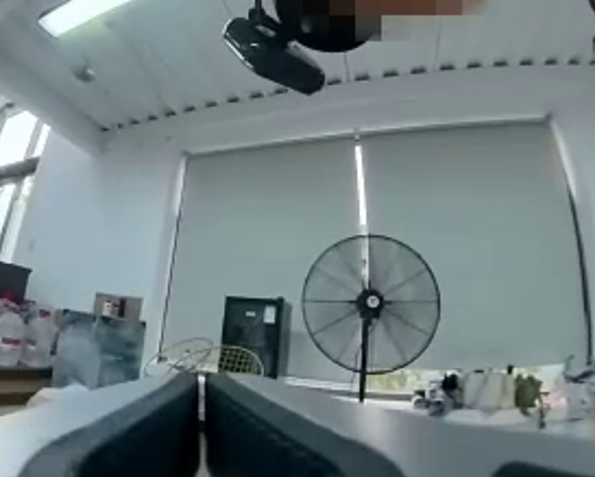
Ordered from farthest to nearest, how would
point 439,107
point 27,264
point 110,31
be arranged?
1. point 27,264
2. point 439,107
3. point 110,31

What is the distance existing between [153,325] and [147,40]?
248.0 cm

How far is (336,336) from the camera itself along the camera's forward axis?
192.5 centimetres

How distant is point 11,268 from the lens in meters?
2.44

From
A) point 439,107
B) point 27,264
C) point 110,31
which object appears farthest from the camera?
point 27,264

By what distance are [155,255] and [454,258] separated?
2.52 m

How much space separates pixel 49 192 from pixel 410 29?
4.25m

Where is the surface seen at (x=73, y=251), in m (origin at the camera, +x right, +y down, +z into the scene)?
(-2.398, 0.186, 2.989)

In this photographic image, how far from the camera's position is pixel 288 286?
276.1cm

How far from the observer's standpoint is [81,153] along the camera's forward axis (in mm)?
3340

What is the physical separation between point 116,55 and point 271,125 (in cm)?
152.5

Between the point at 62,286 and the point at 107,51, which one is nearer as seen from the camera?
the point at 107,51

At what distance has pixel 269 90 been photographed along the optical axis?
9.253ft

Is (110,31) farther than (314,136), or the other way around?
(314,136)

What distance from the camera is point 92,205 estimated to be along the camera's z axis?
10.158ft

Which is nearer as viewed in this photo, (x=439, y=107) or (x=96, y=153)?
(x=439, y=107)

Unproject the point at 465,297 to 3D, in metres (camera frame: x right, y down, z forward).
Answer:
(1.289, 0.450, 2.528)

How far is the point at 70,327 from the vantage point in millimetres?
2120

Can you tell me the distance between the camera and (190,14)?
1926 mm

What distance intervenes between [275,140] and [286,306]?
1623mm

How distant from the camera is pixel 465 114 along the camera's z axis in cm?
274.1

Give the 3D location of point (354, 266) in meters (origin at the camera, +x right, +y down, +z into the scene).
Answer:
(0.340, 0.170, 2.030)

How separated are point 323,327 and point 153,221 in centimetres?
193.0
